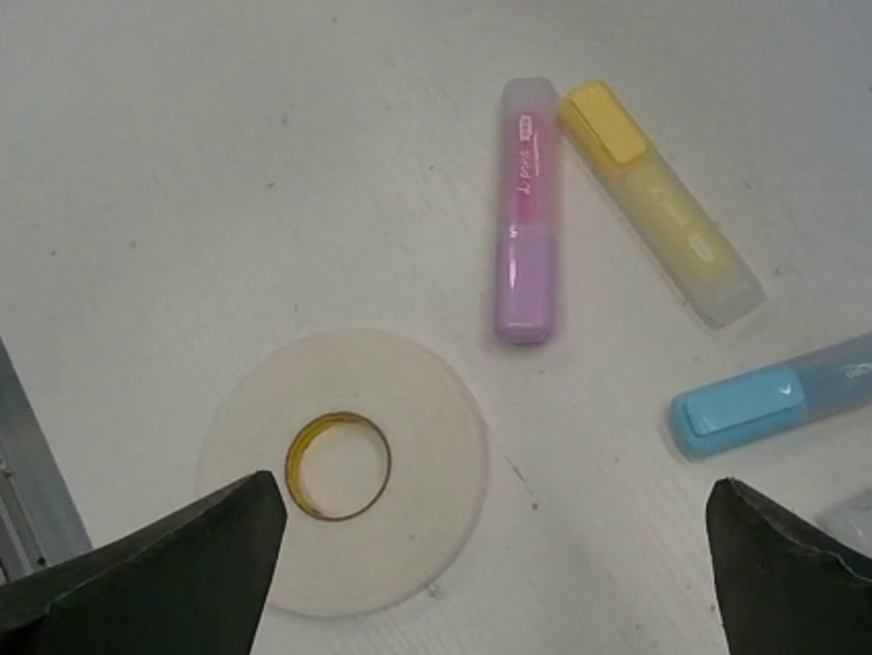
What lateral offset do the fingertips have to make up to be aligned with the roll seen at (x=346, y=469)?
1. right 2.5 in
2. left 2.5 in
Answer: 2
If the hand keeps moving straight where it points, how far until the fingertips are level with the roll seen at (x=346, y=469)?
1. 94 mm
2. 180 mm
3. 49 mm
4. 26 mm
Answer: 1
